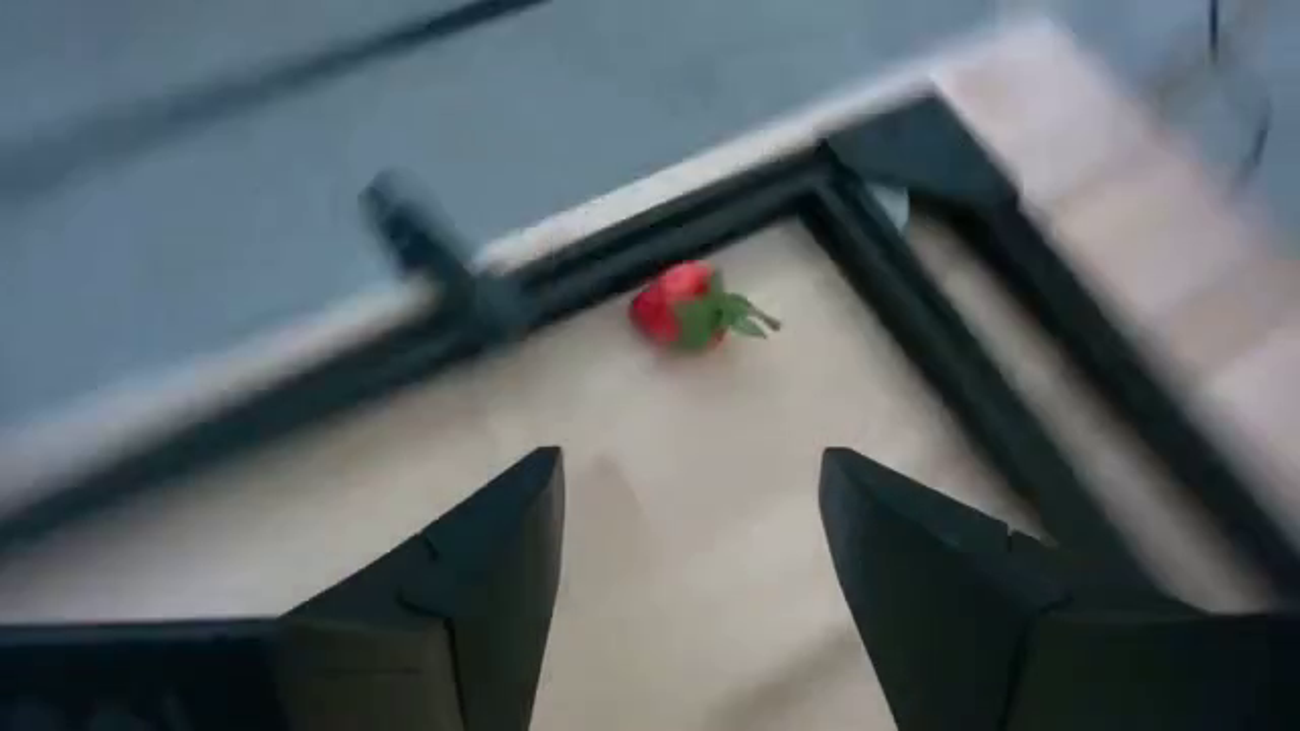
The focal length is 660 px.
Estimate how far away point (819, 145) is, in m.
0.267
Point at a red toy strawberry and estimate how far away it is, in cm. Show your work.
Location: (687, 311)
Opposite edges: (677, 347), (725, 290)
Apparent size = sqrt((725 - 677)**2 + (347 - 290)**2) = 75 px
Physical size ~ 2.6 cm
Depth = focal length * physical size / apparent size = 660 * 2.6 / 75 = 22.9 cm
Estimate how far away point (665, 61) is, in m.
1.505
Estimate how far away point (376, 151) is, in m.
1.359
